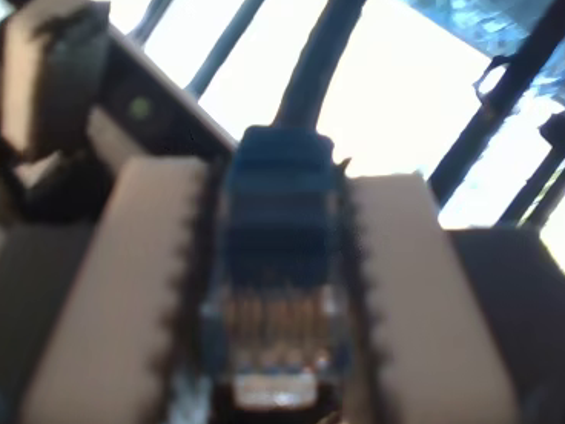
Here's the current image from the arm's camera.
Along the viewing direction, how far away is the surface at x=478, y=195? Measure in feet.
~8.3 ft

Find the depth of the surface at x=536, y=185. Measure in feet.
~7.9 ft

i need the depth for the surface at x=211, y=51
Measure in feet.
~8.4 ft

